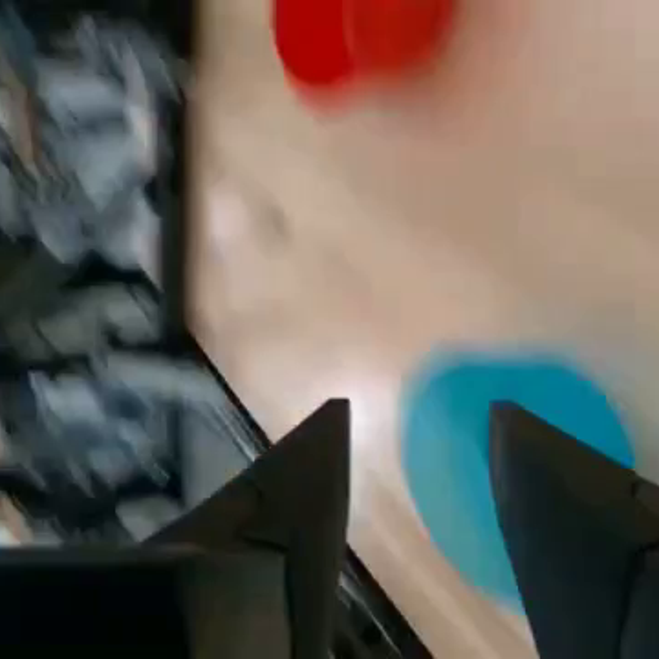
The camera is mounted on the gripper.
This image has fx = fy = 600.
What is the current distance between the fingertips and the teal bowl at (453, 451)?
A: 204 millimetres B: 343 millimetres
A
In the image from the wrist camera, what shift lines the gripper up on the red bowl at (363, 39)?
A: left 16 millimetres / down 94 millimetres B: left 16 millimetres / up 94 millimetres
B
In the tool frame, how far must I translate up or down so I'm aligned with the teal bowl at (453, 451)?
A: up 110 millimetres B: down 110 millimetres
B
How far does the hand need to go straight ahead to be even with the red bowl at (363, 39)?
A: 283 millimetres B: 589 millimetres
A
